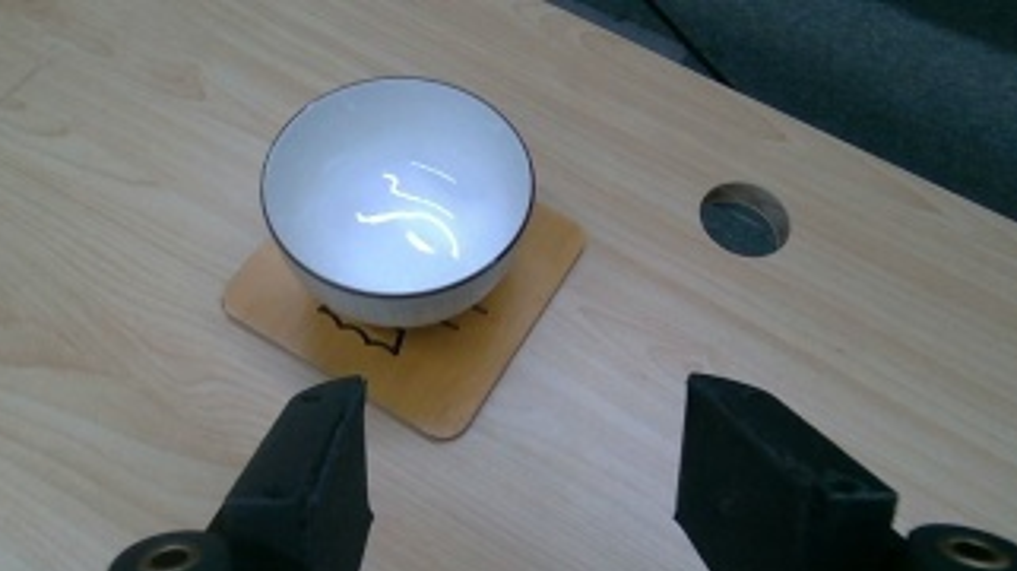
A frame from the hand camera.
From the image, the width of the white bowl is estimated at 11.0 cm.
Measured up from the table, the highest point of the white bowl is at 7.2 cm.
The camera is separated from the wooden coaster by 32.8 cm.
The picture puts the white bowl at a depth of 29.3 cm.
